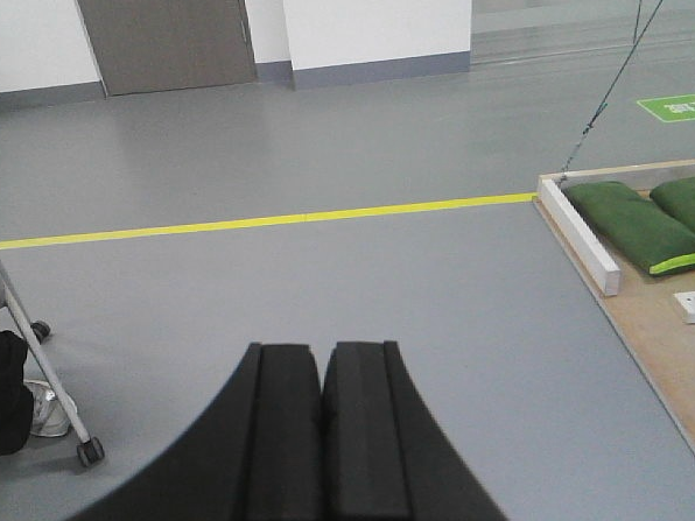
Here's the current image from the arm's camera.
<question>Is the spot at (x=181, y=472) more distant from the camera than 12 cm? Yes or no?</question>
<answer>No.</answer>
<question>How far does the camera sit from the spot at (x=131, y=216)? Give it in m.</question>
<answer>2.12 m from the camera.</answer>
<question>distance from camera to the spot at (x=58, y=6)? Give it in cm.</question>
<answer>Maybe 313 cm.</answer>
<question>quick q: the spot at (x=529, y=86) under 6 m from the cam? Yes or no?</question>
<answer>Yes.</answer>
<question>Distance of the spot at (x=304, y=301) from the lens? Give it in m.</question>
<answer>Approximately 1.59 m.</answer>
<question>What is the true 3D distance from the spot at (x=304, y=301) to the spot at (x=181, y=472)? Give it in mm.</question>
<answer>approx 1510 mm</answer>
